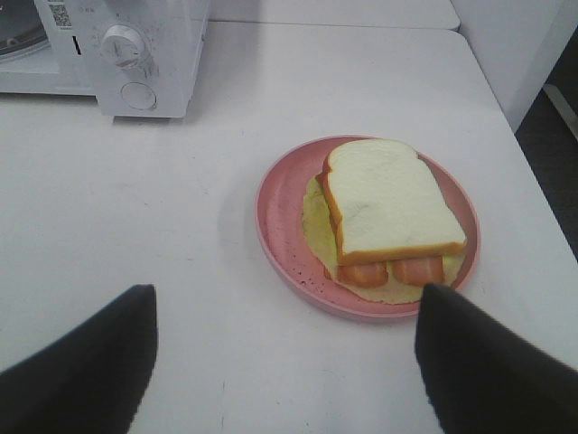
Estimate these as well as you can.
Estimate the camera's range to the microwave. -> 43 cm
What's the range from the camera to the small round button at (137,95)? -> 49 cm
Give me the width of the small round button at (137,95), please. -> 4 cm
